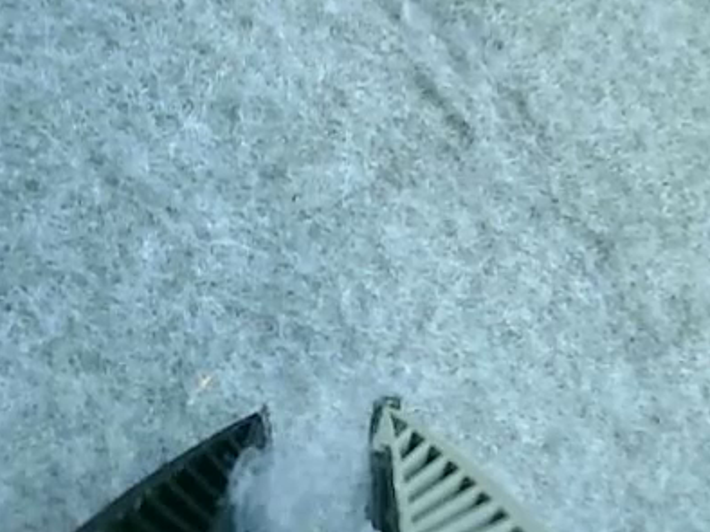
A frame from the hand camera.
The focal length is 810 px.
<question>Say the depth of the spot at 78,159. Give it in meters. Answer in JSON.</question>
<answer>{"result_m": 0.136}</answer>
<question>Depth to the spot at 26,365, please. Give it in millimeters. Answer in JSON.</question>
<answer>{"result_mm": 129}</answer>
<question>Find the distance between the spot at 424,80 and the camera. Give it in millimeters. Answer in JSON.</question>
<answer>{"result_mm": 158}</answer>
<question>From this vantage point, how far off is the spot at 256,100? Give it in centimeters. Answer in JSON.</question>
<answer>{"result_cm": 14.7}</answer>
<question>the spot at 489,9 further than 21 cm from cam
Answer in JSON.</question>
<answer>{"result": false}</answer>
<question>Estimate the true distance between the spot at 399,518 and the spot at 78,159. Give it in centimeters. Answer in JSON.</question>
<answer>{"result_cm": 8.0}</answer>
